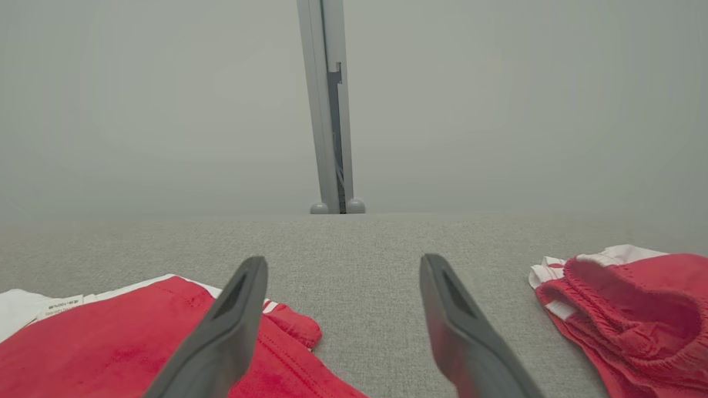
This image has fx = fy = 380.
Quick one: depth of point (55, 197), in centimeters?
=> 81.3 cm
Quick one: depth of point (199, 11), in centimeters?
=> 64.0 cm
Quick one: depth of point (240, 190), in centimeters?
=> 78.4 cm
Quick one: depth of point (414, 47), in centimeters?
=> 65.5 cm
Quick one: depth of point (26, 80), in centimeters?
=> 70.1 cm
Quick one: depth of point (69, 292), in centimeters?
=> 34.2 cm
